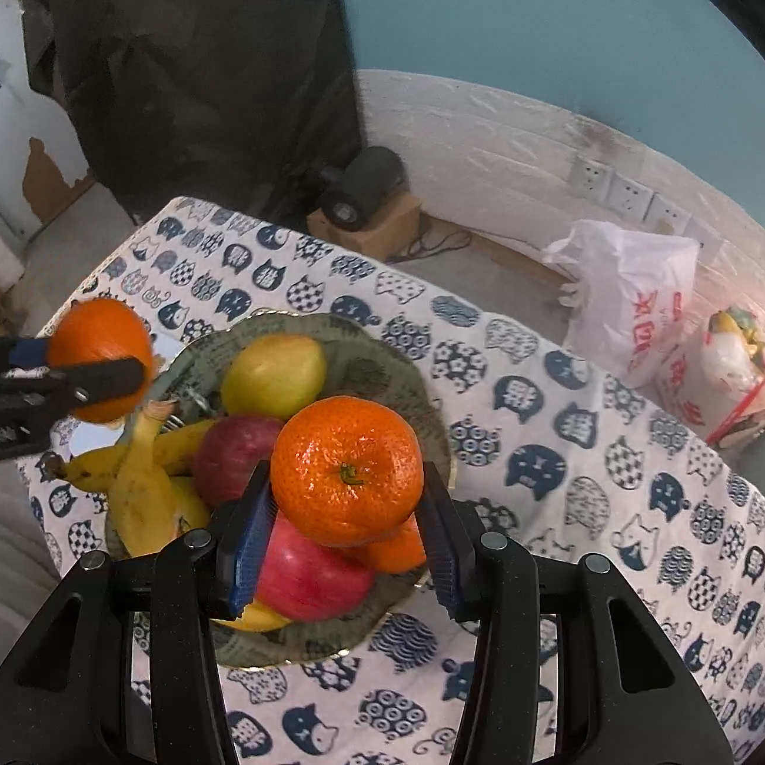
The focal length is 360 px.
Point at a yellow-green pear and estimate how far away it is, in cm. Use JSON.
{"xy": [273, 377], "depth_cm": 23.8}
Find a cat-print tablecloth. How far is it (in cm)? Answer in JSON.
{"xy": [596, 424], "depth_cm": 21.0}
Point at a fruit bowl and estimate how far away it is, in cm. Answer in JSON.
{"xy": [408, 377], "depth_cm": 22.7}
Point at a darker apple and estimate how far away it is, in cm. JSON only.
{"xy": [235, 456], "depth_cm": 20.2}
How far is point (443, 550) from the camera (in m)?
0.078
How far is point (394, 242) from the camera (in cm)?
82.2
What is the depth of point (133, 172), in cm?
54.7
